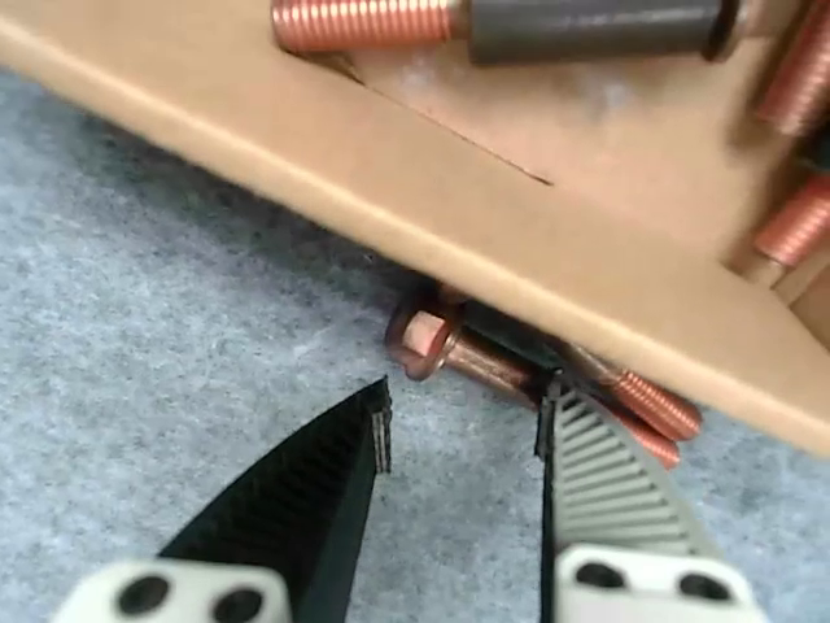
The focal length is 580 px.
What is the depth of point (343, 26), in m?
0.08
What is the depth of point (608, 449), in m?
0.10
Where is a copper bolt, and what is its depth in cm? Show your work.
Position in the image: (672, 415)
Edge pixels: (579, 367), (698, 430)
Size in the image = sqrt((698 - 579)**2 + (430 - 367)**2) = 135 px
Actual size ~ 2.7 cm
Depth = focal length * actual size / size in the image = 580 * 2.7 / 135 = 11.6 cm
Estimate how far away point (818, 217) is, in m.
0.09
